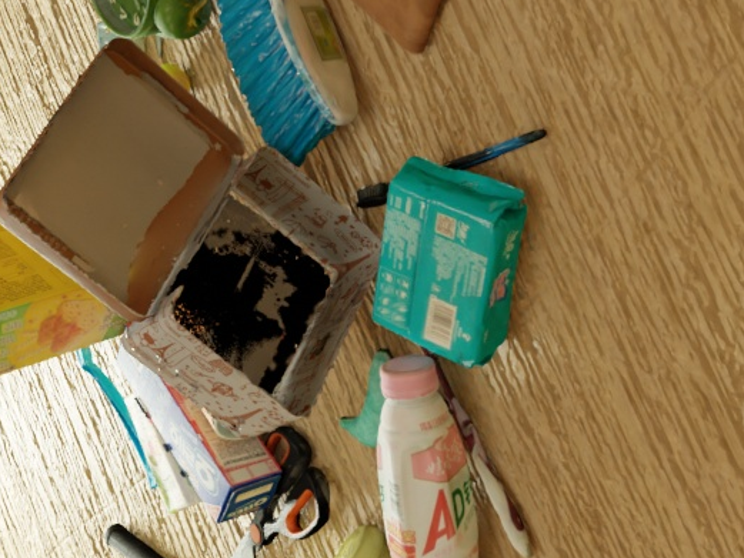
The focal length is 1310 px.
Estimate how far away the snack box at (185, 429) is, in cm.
118.0
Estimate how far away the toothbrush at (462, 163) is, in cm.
90.8
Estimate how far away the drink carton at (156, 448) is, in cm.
125.3
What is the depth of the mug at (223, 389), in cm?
113.8
